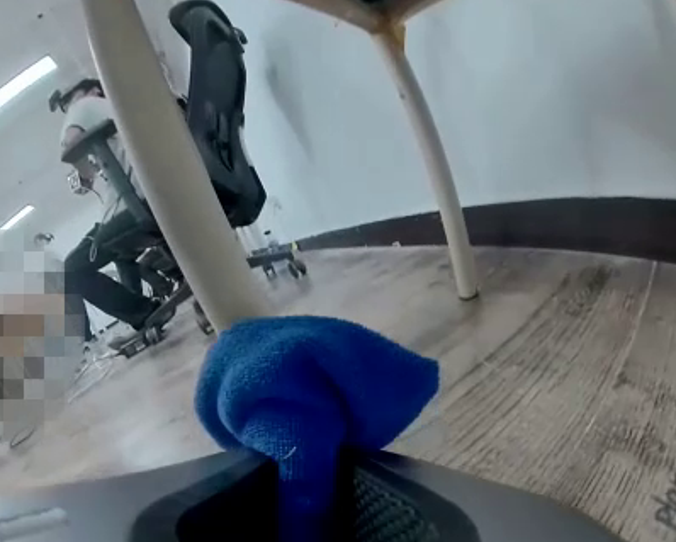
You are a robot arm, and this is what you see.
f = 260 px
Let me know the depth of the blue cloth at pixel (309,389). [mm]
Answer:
82 mm or so.
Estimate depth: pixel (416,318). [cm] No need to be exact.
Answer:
Maybe 35 cm.
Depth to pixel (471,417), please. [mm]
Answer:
166 mm, roughly.
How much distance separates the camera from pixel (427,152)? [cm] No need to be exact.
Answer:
Close to 31 cm.
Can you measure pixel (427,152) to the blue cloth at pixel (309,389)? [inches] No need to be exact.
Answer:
Roughly 13 in.
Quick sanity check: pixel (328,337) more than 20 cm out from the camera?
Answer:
No
